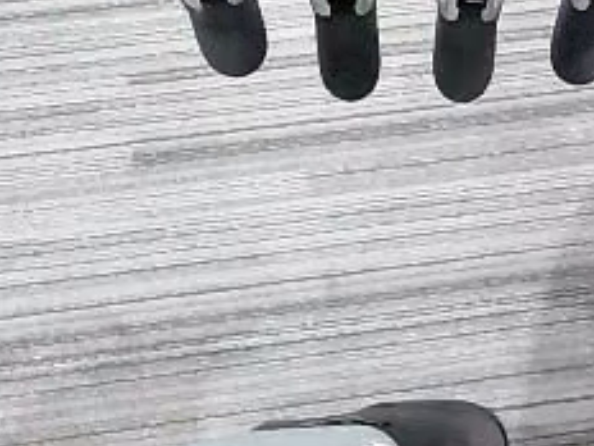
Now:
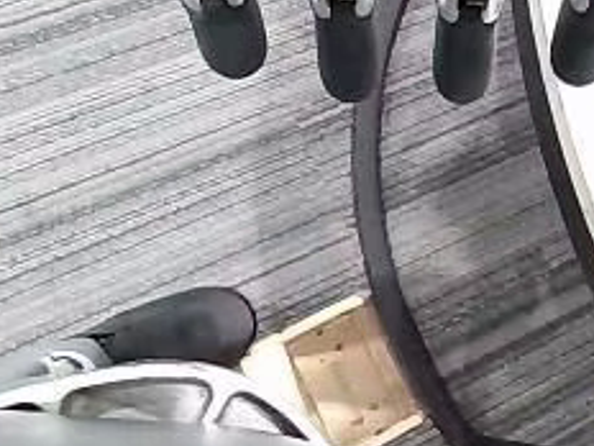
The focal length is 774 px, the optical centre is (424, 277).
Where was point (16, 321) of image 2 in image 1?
[291, 382]
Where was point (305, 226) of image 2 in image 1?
[580, 370]
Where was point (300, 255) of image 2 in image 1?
[568, 397]
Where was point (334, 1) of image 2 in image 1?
on the gripper
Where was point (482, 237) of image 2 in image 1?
out of view
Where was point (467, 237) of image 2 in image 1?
out of view
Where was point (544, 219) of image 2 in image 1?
out of view
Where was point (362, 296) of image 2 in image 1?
out of view
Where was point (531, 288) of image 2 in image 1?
out of view
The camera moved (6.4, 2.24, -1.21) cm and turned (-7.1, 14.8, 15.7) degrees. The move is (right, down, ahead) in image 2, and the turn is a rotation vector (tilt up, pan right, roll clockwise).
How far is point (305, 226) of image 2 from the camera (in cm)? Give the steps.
Same point in image 1: (580, 370)
Lens distortion: small
With the camera's turn undone = (580, 370) rotated by (7.1, -14.8, -15.7) degrees = (386, 256)
Parallax in x = 386 - 305 = 81 px
Pixels from centre = 386 - 424 = -38 px
Depth = (focal length * move right - pixels from centre * move ahead) / parallax = (774 * 6.4 - (-38) * (-1.21)) / 81 = (4953.6 - 45.98) / 81 = 4907.62 / 81 = 60.6 cm
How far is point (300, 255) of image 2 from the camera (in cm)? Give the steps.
Same point in image 1: (568, 397)
Lens distortion: small
With the camera's turn undone = (568, 397) rotated by (7.1, -14.8, -15.7) degrees = (382, 284)
Parallax in x = 382 - 300 = 82 px
Pixels from centre = 382 - 424 = -42 px
Depth = (focal length * move right - pixels from centre * move ahead) / parallax = (774 * 6.4 - (-42) * (-1.21)) / 82 = (4953.6 - 50.82) / 82 = 4902.78 / 82 = 59.8 cm
